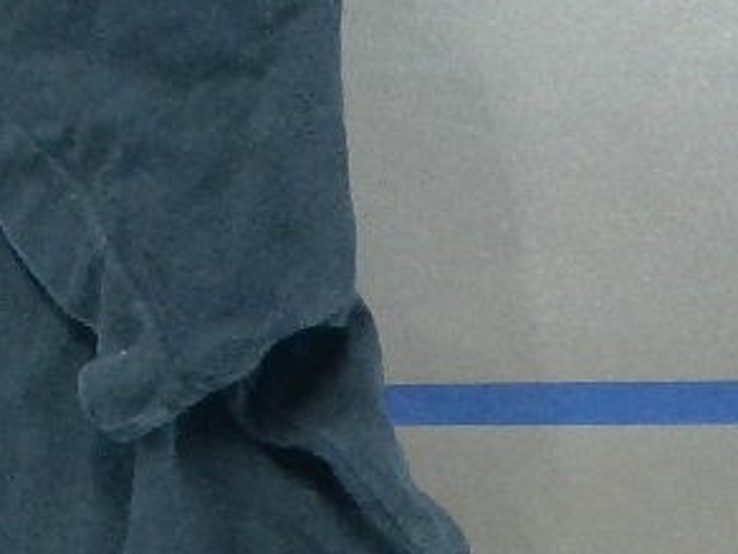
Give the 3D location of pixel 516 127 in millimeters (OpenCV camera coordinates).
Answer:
(35, -35, 280)

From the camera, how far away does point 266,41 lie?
0.260 m

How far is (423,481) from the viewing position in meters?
0.270

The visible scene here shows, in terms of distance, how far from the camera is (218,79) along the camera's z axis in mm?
262

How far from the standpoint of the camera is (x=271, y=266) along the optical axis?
245 mm

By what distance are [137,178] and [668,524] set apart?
143 millimetres

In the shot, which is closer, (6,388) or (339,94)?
(339,94)

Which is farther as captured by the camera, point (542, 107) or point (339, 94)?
point (542, 107)

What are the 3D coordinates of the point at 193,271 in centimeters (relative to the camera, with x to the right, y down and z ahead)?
(-3.8, -0.1, 25.1)

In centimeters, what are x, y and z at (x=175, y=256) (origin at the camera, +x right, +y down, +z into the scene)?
(-4.2, -0.4, 25.4)

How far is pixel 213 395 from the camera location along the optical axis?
0.262 m

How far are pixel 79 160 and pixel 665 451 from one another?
0.495 ft

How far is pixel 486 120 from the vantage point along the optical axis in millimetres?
281

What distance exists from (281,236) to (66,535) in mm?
90

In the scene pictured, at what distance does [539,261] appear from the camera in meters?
0.274

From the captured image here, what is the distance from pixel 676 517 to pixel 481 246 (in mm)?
76

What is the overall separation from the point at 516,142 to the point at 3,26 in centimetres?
12.5

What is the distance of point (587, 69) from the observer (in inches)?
11.02

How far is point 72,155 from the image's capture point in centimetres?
27.5

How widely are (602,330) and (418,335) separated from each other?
0.043 metres
